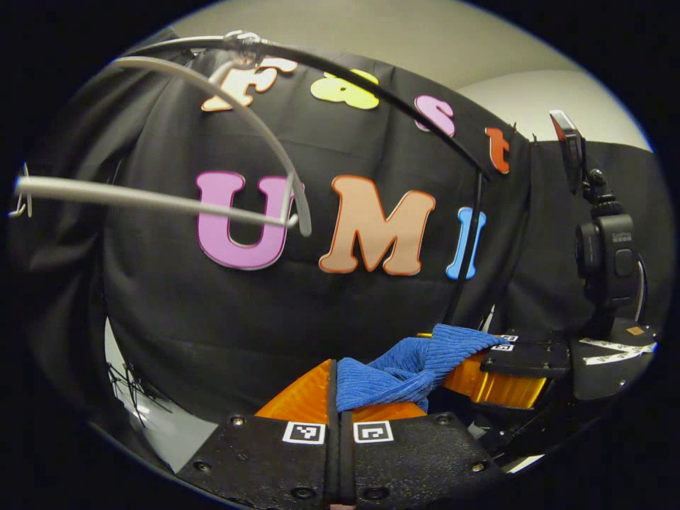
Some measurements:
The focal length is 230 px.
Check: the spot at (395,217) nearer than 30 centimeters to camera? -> no
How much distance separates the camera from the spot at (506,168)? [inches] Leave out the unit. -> 29.1
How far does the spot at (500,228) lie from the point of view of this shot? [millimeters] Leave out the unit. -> 740
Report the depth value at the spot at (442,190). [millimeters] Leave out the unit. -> 645
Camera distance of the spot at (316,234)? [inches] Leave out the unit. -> 22.5
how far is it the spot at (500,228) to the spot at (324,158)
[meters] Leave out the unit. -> 0.730
